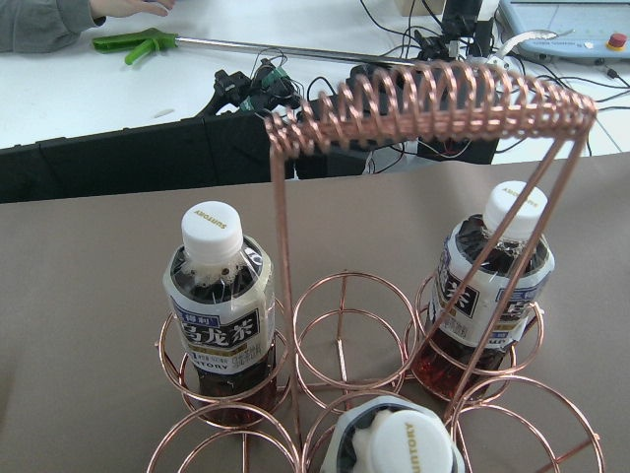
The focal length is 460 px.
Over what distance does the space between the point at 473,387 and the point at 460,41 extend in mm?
695

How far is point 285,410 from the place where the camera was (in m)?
0.385

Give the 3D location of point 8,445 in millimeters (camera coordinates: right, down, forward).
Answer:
(-247, 166, 366)

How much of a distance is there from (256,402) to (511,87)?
0.892 ft

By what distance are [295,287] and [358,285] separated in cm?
6.3

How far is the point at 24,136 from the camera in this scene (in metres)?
0.748

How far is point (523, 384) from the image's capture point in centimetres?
40.3

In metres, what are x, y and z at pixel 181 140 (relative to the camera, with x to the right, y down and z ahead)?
(-0.161, -0.118, 0.549)

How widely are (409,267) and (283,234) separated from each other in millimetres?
349

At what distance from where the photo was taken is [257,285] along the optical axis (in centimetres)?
25.3

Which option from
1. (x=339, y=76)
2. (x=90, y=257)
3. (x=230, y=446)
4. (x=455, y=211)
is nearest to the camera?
(x=230, y=446)

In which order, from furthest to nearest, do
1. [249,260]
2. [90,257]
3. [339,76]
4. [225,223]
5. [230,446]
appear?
[339,76] > [90,257] > [230,446] > [249,260] > [225,223]

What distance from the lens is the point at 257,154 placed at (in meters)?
0.595

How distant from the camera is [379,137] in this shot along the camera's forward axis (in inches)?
4.83

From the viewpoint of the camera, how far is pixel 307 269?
47.2cm

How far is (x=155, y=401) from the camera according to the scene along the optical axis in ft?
1.277

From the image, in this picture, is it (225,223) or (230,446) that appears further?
(230,446)

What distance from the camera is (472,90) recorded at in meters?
0.129

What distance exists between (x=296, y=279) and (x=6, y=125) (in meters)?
0.626

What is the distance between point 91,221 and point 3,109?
1.500ft

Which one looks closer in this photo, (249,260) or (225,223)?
(225,223)

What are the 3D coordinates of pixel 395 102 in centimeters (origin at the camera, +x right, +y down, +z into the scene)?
(2.1, -3.5, 11.9)
